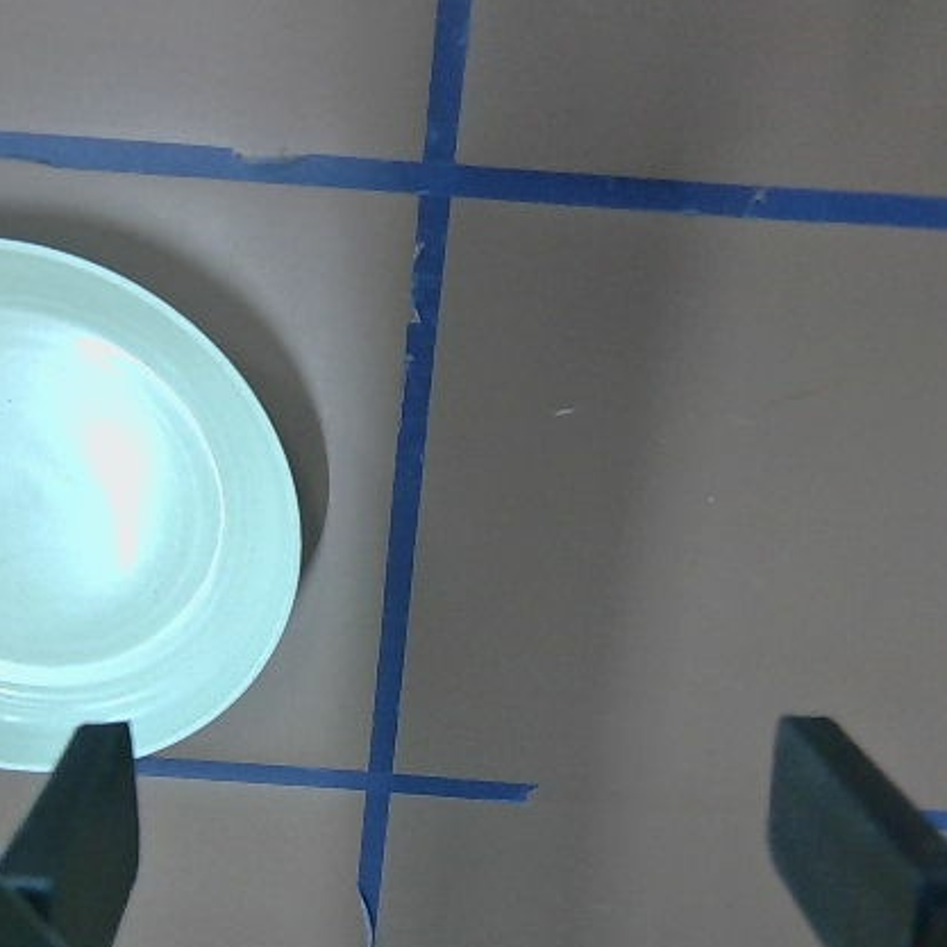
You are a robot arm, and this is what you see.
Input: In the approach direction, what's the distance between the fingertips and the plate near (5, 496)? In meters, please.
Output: To be level with the plate near (5, 496), the gripper must still advance 0.211 meters.
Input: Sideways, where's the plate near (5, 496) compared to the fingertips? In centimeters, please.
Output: The side offset from the fingertips to the plate near (5, 496) works out to 14.5 centimeters to the left.
